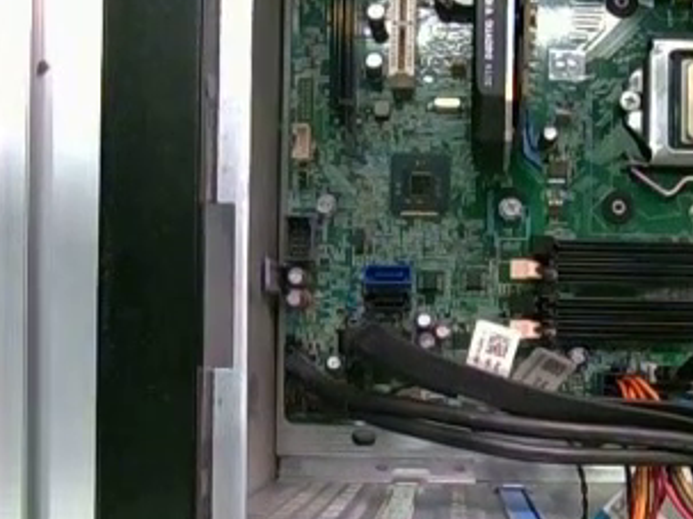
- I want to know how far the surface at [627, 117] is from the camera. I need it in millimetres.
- approx. 321 millimetres
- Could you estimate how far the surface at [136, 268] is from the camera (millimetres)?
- approx. 175 millimetres
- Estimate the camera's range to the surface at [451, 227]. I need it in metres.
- approx. 0.325 metres
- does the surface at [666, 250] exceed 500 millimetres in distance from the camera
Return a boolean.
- false
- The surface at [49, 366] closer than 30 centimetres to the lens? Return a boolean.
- false
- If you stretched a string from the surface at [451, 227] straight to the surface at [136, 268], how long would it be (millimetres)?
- approx. 169 millimetres
